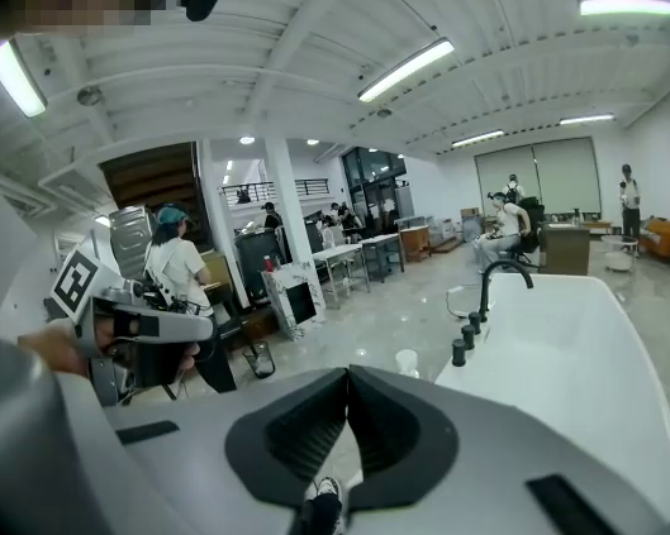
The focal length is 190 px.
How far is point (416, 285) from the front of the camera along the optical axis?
281.4 cm

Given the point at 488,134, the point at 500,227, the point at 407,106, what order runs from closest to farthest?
the point at 500,227
the point at 407,106
the point at 488,134

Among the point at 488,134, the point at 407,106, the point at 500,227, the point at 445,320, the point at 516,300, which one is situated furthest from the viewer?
the point at 488,134

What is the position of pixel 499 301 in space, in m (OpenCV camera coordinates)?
(1.101, 0.225, 1.018)

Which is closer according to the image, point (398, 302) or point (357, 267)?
point (398, 302)

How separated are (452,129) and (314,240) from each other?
13.142 feet

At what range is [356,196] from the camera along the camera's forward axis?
211.57 inches

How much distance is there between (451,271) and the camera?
298.0 cm

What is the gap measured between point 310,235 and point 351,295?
3.838 feet

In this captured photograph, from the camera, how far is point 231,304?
1.77 m

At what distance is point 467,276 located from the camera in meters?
2.56

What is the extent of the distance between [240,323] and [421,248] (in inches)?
157.09

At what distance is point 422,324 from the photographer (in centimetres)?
175.9

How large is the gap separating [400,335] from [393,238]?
2161 millimetres

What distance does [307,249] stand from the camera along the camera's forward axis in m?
2.63

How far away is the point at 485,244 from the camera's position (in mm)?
2220

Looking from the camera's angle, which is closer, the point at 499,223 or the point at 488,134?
the point at 499,223

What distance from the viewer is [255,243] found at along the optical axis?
2530 mm

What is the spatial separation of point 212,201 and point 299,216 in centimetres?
113.3

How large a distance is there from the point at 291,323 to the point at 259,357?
55.6cm

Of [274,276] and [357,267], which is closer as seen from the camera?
[274,276]

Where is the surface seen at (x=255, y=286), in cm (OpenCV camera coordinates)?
(-110.3, 25.8, 254.9)

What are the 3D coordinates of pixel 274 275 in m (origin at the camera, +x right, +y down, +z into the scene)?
(-0.622, 0.076, 1.920)
